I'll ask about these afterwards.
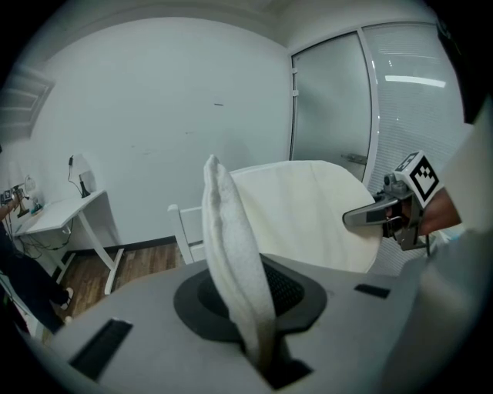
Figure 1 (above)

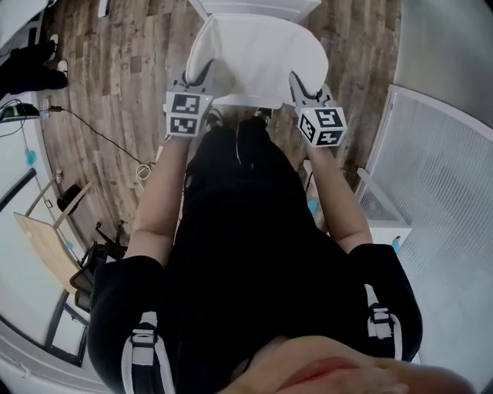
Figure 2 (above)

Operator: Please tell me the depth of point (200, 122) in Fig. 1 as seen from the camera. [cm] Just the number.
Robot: 93.4
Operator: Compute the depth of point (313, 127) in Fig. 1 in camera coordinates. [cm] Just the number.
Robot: 110.8
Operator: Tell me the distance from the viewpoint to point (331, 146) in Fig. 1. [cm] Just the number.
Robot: 100.1
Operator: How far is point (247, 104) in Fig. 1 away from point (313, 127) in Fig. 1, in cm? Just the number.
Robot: 78.7
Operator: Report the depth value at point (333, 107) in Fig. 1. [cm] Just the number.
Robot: 83.8
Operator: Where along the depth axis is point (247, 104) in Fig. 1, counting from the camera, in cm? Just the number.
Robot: 104.7
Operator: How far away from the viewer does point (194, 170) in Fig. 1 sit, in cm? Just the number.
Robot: 107.1
